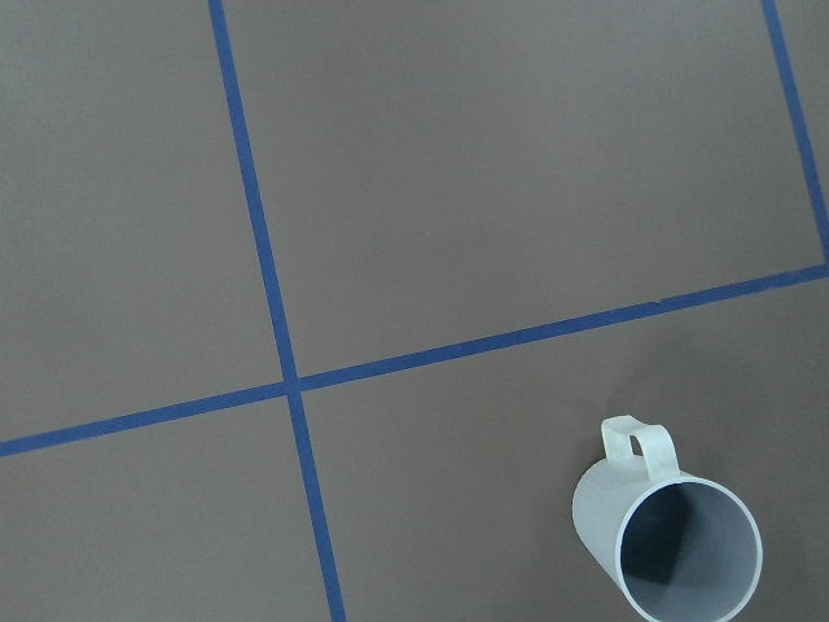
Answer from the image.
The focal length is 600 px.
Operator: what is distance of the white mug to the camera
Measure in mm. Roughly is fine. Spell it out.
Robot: three hundred ninety-six millimetres
